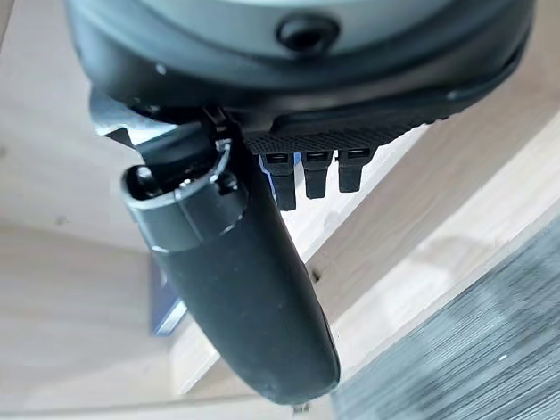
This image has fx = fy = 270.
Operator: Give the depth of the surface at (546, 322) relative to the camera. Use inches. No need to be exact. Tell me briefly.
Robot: The camera is separated from the surface at (546, 322) by 18 in.
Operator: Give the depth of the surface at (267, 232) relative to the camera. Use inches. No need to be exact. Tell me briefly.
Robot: The camera is separated from the surface at (267, 232) by 3 in.
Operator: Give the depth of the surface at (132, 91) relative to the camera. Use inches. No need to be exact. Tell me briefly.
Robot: The camera is separated from the surface at (132, 91) by 2 in.
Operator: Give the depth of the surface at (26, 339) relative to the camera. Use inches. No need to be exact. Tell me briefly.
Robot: The camera is separated from the surface at (26, 339) by 16 in.
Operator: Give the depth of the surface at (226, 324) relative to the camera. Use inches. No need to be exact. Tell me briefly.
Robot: The camera is separated from the surface at (226, 324) by 3 in.
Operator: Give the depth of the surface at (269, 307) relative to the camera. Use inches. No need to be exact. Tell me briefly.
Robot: The camera is separated from the surface at (269, 307) by 3 in.
